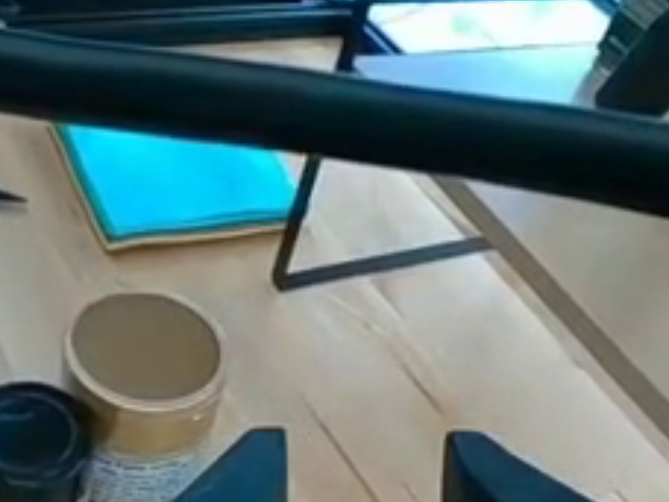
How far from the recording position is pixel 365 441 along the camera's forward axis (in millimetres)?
471

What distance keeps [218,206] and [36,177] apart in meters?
0.111

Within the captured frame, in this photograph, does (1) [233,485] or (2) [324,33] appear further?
(2) [324,33]

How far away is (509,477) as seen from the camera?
9.1 centimetres

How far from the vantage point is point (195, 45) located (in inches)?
29.03

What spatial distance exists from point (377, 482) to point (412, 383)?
75mm

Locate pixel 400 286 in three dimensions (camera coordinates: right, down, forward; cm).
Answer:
(3.9, 2.2, 57.3)

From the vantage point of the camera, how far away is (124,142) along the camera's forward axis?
1.914 feet

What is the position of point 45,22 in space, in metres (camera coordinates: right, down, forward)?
(-0.208, -0.163, 0.679)

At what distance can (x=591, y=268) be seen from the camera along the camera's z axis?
0.376 metres

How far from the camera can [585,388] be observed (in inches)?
21.43

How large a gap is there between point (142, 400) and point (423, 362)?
0.791 feet

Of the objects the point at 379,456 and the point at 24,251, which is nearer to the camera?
the point at 379,456

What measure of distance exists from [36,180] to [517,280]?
303mm

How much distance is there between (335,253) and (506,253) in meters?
0.208

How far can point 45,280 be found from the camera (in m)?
0.497

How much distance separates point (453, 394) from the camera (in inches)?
20.14

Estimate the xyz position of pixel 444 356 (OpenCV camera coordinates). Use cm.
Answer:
(6.1, 6.0, 53.4)

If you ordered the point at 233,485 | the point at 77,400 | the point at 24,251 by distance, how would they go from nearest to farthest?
the point at 233,485, the point at 77,400, the point at 24,251

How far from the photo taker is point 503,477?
0.298 feet

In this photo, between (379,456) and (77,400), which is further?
(379,456)

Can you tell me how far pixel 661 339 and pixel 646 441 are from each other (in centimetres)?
19.3

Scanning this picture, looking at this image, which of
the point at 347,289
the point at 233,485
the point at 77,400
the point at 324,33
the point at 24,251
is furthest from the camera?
the point at 324,33
